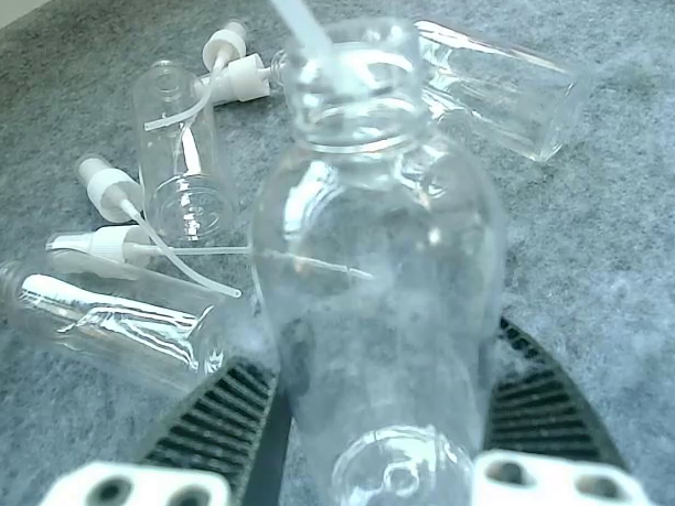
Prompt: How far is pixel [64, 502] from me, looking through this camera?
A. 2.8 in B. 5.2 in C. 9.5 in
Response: A

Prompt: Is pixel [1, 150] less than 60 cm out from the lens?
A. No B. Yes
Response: B

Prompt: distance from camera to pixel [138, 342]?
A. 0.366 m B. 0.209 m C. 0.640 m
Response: B

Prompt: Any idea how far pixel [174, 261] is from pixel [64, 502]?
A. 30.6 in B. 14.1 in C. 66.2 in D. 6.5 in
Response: D

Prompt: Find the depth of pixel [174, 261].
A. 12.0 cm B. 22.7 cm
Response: B

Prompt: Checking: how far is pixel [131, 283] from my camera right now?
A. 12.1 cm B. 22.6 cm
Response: B

